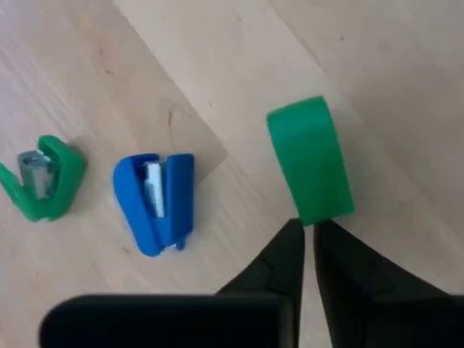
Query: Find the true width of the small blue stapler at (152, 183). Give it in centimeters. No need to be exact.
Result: 3 centimeters wide.
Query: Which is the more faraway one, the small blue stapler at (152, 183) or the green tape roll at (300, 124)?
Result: The small blue stapler is farther.
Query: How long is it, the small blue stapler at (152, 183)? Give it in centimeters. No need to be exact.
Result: Somewhere around 4 centimeters.
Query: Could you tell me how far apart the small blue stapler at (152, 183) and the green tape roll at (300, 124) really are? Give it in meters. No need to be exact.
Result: Just about 0.06 meters.
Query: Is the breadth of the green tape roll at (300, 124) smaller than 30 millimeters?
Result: Yes.
